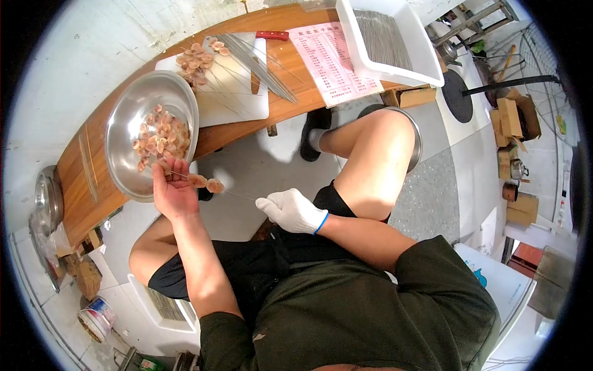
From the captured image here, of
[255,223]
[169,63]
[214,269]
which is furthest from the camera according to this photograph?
[255,223]

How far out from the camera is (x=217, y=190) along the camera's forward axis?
1.081 feet

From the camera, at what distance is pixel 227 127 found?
0.454 meters

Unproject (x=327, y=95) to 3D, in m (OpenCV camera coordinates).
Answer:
(0.085, -0.261, 0.477)

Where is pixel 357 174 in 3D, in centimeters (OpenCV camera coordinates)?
(12.7, -3.1, 38.2)

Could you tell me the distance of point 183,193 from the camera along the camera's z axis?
0.290 m

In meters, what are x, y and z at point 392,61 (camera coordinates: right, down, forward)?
(0.323, -0.433, 0.475)

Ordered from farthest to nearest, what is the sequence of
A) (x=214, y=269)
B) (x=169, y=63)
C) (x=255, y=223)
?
(x=255, y=223) > (x=169, y=63) > (x=214, y=269)

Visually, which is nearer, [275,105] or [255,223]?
[275,105]

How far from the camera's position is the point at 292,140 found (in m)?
0.777

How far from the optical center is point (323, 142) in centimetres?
59.5

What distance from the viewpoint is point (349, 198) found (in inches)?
15.49

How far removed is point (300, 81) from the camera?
0.463 metres

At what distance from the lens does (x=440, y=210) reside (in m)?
0.937

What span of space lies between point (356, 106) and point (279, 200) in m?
0.654

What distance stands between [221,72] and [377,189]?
0.496 m

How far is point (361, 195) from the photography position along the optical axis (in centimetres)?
37.4

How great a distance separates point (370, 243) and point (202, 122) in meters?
0.488

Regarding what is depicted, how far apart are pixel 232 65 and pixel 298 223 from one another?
0.453 m

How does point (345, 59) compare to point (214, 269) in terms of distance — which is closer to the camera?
point (214, 269)

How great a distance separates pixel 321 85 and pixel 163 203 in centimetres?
47.9

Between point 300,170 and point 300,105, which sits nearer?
point 300,105

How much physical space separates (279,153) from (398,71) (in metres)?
0.556
